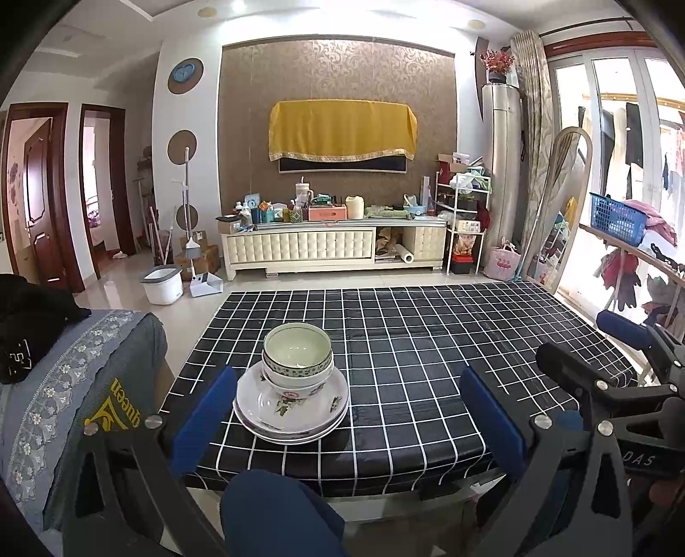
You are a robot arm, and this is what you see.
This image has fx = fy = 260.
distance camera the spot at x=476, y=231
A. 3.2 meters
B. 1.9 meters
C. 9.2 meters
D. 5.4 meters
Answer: B.
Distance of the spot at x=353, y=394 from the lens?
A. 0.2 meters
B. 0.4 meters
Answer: B.
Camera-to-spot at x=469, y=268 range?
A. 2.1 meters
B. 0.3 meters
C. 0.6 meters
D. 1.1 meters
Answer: A.
